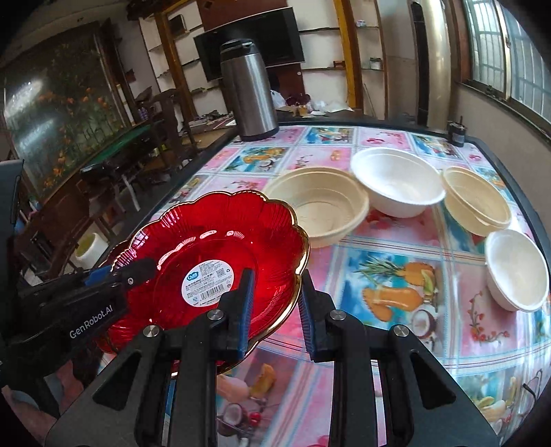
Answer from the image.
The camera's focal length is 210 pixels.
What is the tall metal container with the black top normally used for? It is normally used to keep drinks hot or cold.
Tell me how far into the scene the steel flask at (x=250, y=93) sits, measured from the camera. [meters] Reply in plain English. The z-distance from the camera to the steel flask at (x=250, y=93) is 0.499 m.
Which is farther out, the surface at (x=223, y=88) or the glossy fruit-print cloth at (x=396, y=275)? Reply in plain English. Given the surface at (x=223, y=88) and the glossy fruit-print cloth at (x=396, y=275), the farther one from the lens is the surface at (x=223, y=88).
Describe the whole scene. A black gripper holds a shiny red bowl with a gold rim and a white round sticker over a table covered with a colourful food-print cloth. Several white and cream bowls are arranged on the table, and a tall metal flask with a black top stands near its far edge. Behind it is a room with shelves, a dark screen and a window on the right.
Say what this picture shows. A black gripper is holding a shiny red bowl above a table with a patterned cloth and several pale bowls on it.
